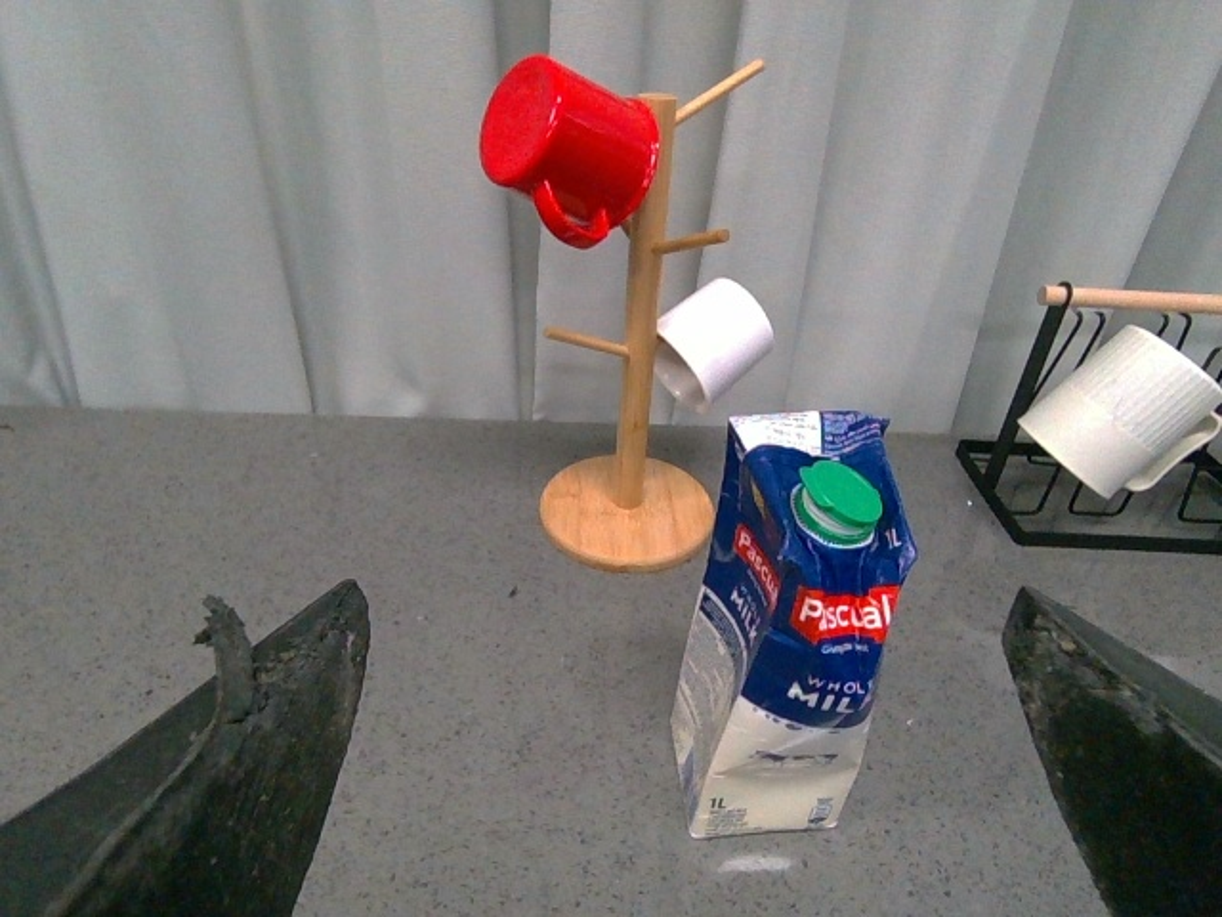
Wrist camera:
Looking at this photo, what's the depth of the wooden mug tree seen at (625, 511)? [cm] Answer in a sentence.

Seen from the camera, the wooden mug tree seen at (625, 511) lies at a depth of 56.3 cm.

Could you tell me the width of the red mug seen at (566, 142)? [cm] Answer in a sentence.

Edge to edge, the red mug seen at (566, 142) spans 9.4 cm.

Estimate the distance between the camera and the red mug seen at (566, 142). [cm] Answer in a sentence.

Looking through the camera, the red mug seen at (566, 142) is about 37.1 cm away.

